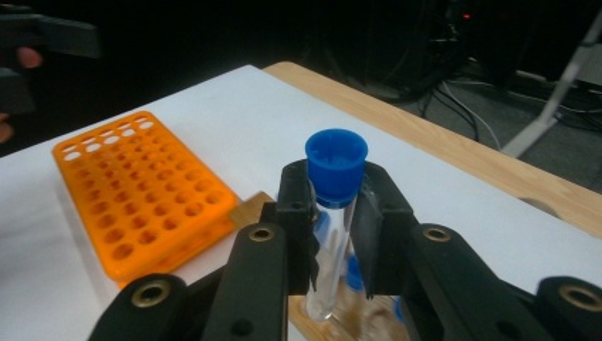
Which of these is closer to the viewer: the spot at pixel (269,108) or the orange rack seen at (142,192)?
The orange rack seen at (142,192).

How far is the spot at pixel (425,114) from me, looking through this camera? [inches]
64.3 in.

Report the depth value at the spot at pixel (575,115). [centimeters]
153.7 cm.

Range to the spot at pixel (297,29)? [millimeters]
1581 mm.

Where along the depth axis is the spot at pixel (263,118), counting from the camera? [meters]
0.493 m.

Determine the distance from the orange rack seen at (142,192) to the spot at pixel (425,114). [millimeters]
1589 mm.

